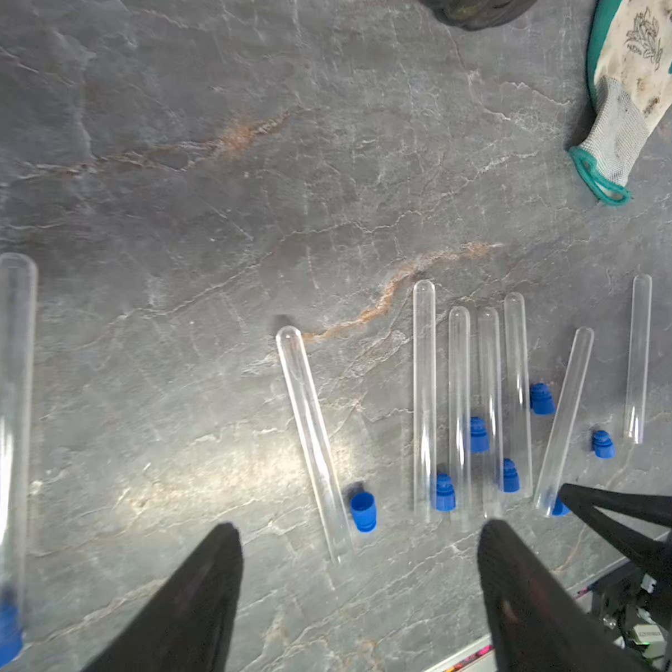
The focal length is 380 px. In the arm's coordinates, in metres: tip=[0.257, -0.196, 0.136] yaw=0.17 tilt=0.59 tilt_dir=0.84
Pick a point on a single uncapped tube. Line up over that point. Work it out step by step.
Single uncapped tube: pixel (313, 442)
Spot straight below the gripper: (247, 410)
Offset right in the picture ≈ 0.034 m
Offset up in the picture ≈ -0.020 m
Picture right, in the arm's axes = (cos(yaw), sin(yaw)) = (cos(0.17), sin(0.17)) = (0.986, 0.169)
Picture up, in the arm's axes = (-sin(yaw), cos(yaw)) = (-0.169, 0.986)
Move = offset right * picture right + offset up * picture up = 0.034 * (0.986, 0.169) + (-0.020) * (-0.169, 0.986) = (0.037, -0.014) m
Goal = tip + move = (0.257, -0.196) + (0.037, -0.014) = (0.294, -0.210) m
Length of the move = sqrt(0.037^2 + (-0.014)^2) = 0.040 m
Lined up before moving (within 0.02 m)? 0.040 >= 0.02, so no
